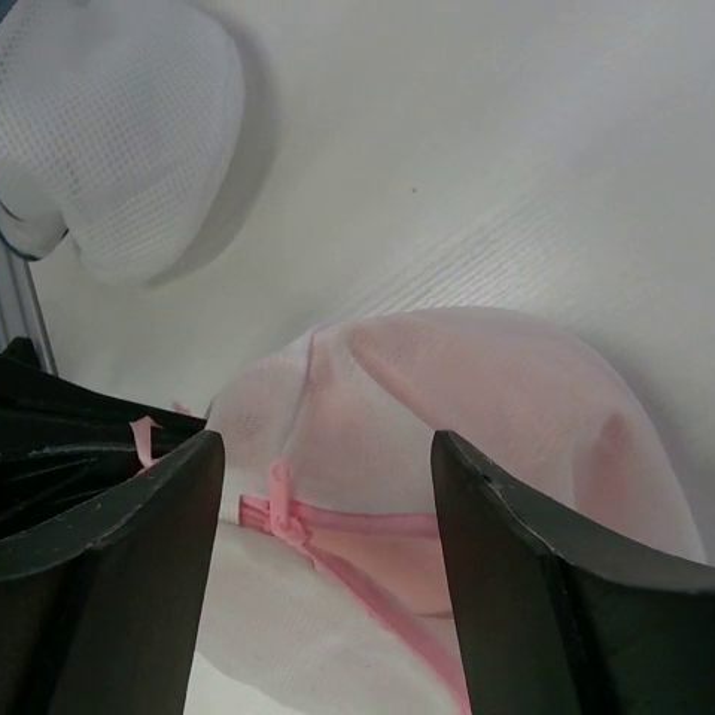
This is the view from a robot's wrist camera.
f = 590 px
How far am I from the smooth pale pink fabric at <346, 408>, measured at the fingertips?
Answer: 1.1in
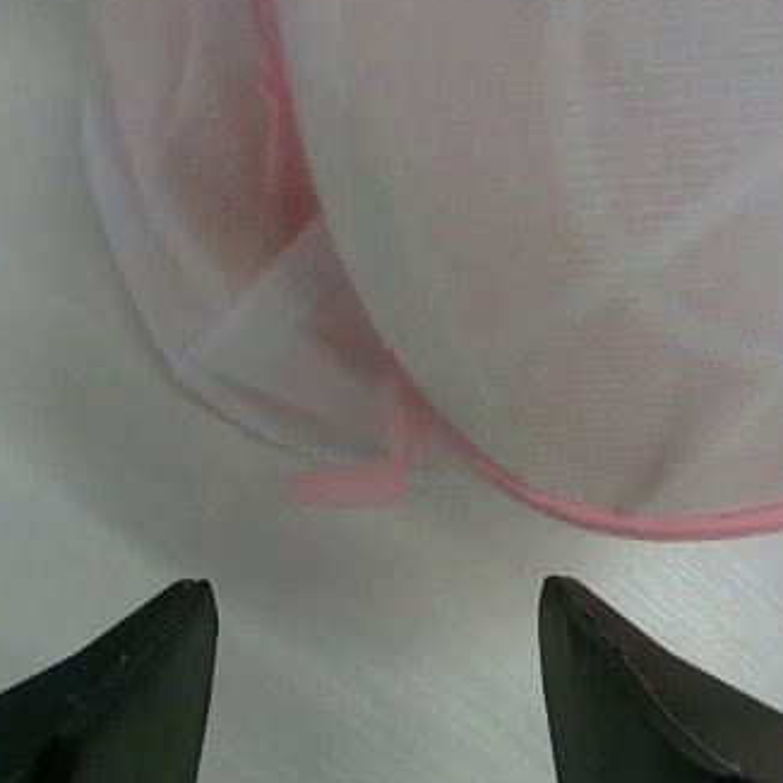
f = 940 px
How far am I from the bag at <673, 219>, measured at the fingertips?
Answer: 2.8in
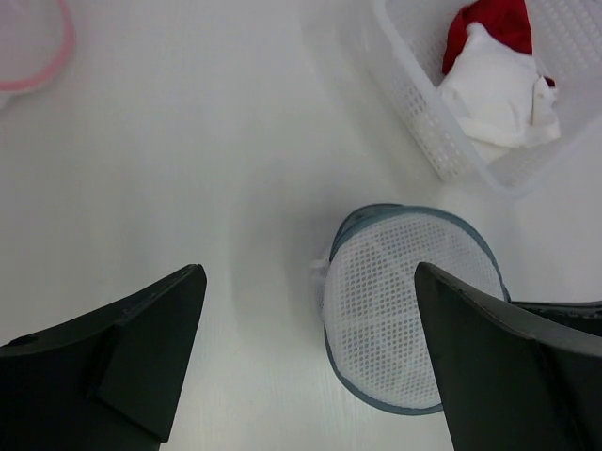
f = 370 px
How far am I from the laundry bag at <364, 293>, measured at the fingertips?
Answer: 5.3in
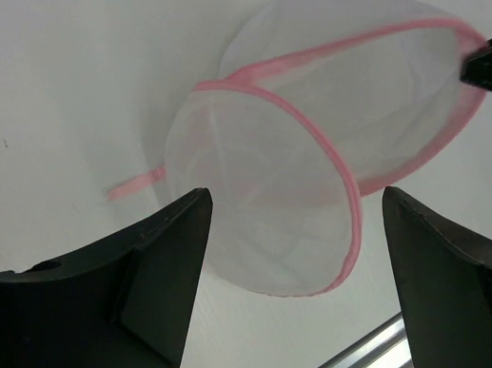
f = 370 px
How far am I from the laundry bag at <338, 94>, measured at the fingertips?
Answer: 8.7in
